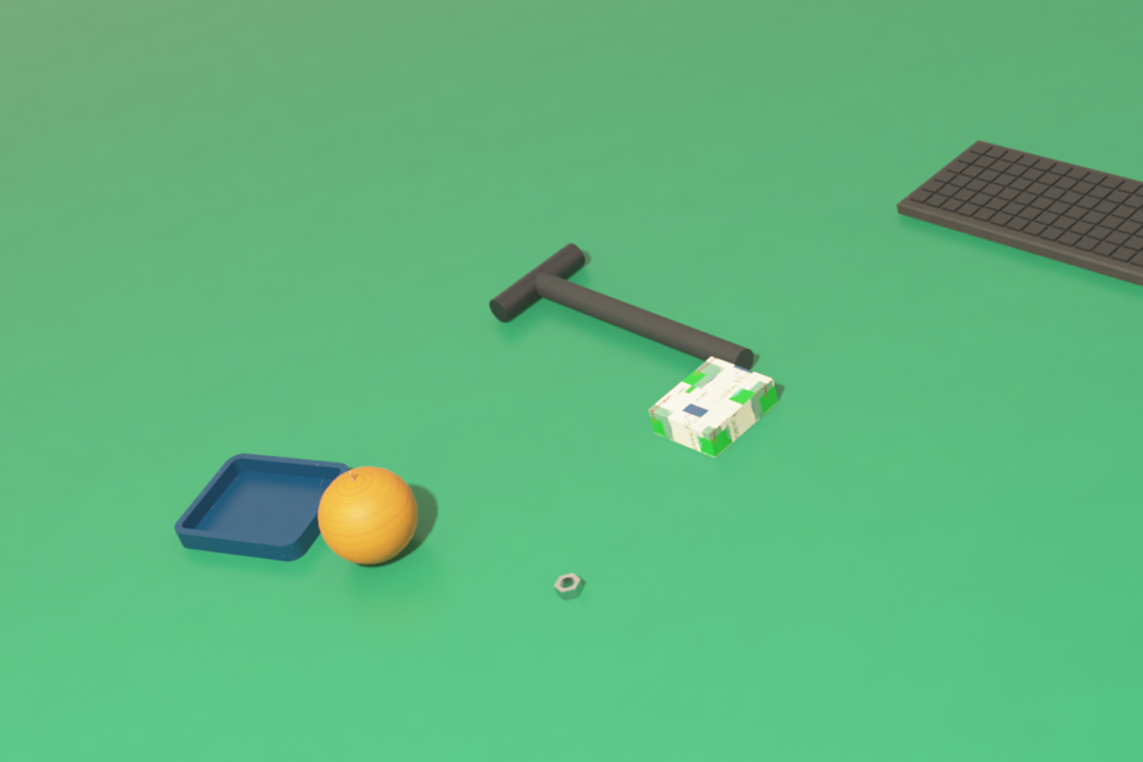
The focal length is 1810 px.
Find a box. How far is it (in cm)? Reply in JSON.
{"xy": [713, 406], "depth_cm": 155.9}
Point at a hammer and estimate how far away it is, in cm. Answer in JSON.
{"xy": [610, 310], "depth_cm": 172.8}
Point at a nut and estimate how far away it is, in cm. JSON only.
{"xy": [567, 583], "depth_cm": 145.9}
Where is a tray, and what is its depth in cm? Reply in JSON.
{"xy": [259, 507], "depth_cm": 164.9}
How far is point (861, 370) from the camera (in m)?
1.593
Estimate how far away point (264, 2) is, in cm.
265.1
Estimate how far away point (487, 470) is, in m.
1.612
